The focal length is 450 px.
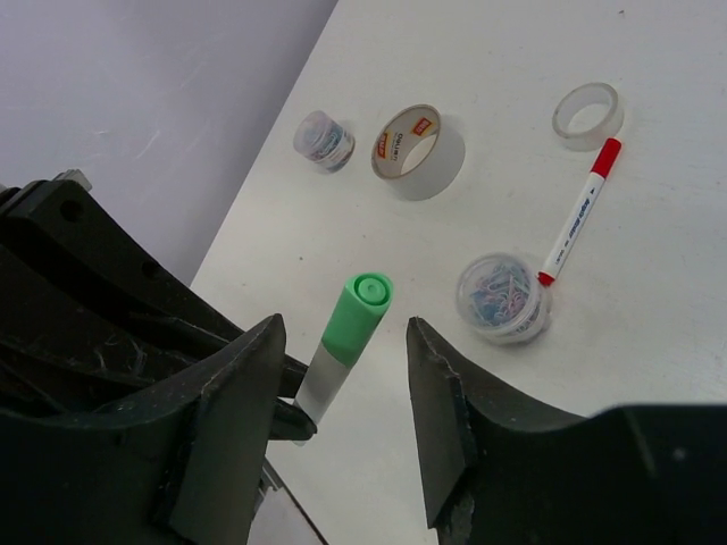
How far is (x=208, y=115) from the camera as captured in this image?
721mm

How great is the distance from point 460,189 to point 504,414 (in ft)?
1.253

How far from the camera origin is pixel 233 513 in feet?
0.309

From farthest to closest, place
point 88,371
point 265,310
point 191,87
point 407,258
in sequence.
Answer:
1. point 191,87
2. point 265,310
3. point 407,258
4. point 88,371

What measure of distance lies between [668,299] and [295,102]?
61.1 cm

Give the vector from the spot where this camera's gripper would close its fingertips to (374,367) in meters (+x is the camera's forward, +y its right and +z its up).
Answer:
(0.278, 0.016, -0.068)

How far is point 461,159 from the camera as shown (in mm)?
438

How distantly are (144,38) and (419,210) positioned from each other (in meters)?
0.499

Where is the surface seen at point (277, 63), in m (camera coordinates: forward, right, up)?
(0.760, -0.148, 0.372)

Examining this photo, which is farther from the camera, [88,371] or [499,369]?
[499,369]

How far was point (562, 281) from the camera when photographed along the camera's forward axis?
33.5 centimetres

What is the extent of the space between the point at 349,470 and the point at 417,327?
315 mm

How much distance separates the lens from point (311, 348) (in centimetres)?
49.5

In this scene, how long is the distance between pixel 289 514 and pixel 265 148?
551 mm

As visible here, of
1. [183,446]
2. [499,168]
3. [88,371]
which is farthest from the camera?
[499,168]

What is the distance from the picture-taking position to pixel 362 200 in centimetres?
52.2

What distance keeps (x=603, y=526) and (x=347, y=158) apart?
22.18 inches

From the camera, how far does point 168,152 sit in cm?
70.5

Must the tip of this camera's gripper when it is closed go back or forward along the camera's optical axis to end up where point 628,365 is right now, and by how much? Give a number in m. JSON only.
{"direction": "forward", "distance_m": 0.138}

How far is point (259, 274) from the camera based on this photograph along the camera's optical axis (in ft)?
2.030

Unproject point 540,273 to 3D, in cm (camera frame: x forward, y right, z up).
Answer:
(33.9, 13.5, 0.5)

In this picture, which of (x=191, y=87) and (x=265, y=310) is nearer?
(x=265, y=310)

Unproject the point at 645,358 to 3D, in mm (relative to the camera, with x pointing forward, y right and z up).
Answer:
(282, 181, -51)

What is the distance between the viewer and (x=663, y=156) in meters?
0.316

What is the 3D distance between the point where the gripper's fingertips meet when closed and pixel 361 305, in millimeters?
42

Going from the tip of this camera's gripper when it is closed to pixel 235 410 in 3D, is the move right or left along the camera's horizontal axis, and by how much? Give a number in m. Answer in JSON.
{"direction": "left", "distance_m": 0.021}

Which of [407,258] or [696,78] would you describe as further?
[407,258]
